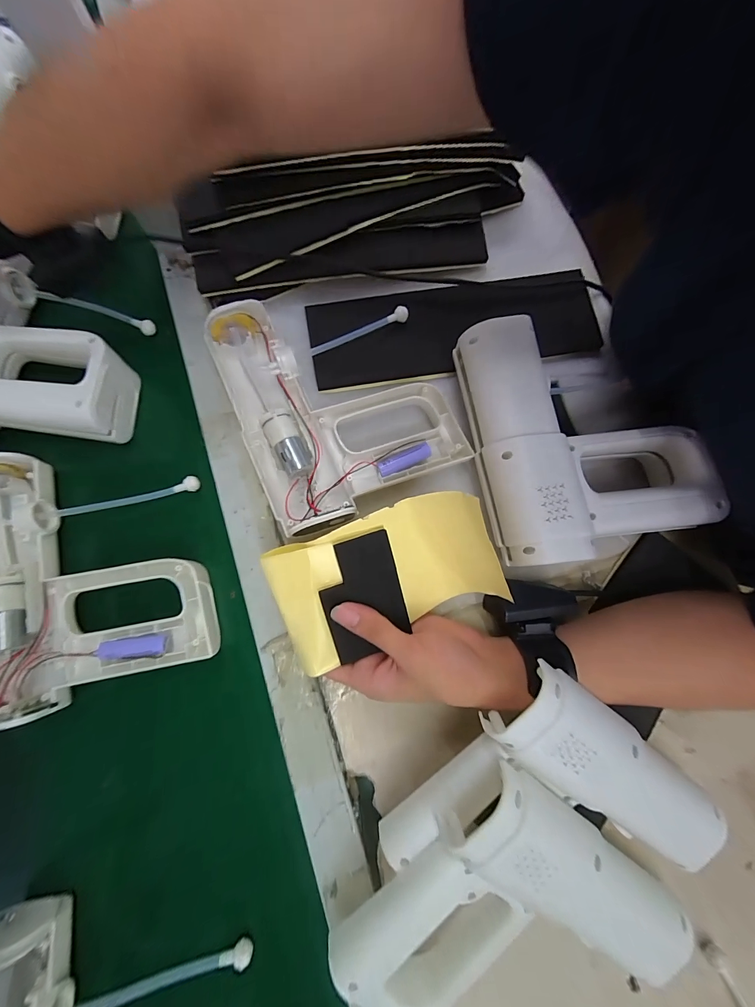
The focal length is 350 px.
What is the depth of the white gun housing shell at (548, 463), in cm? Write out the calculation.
Endpoints: (527, 315), (591, 561)
Real span ~ 22.5 cm
Span in the image = sqrt((591 - 527)**2 + (561 - 315)**2) = 254 px
Depth = focal length * real span / span in the image = 350 * 22.5 / 254 = 31.0 cm
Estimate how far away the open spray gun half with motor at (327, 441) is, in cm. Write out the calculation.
Endpoints: (246, 300), (338, 523)
Real span ~ 22.5 cm
Span in the image = sqrt((338 - 246)**2 + (523 - 300)**2) = 241 px
Depth = focal length * real span / span in the image = 350 * 22.5 / 241 = 32.7 cm
